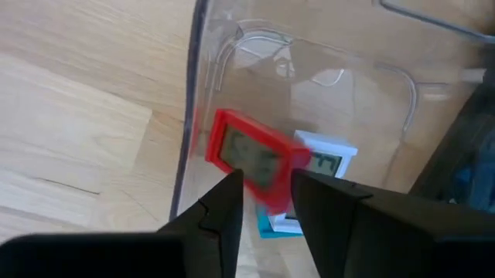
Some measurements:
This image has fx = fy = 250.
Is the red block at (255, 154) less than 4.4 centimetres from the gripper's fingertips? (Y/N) Y.
